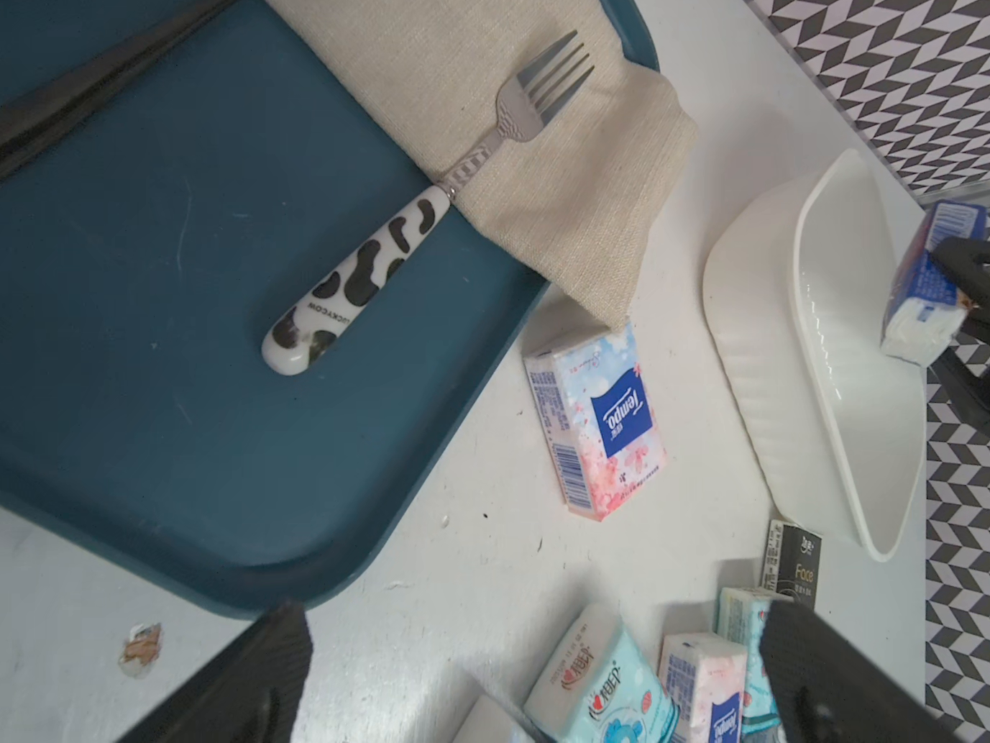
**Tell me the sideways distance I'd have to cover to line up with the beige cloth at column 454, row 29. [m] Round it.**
0.02 meters to the left

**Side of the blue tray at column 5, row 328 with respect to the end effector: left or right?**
left

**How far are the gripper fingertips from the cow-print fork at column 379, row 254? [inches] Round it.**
4 inches

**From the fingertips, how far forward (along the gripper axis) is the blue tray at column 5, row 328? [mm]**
47 millimeters

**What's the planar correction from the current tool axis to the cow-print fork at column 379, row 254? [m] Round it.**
0.04 meters to the left, 0.04 meters up

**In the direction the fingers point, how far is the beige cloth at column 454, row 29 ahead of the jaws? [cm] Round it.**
16 centimeters

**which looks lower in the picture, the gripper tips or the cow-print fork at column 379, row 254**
the gripper tips

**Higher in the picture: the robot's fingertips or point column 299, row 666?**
the robot's fingertips

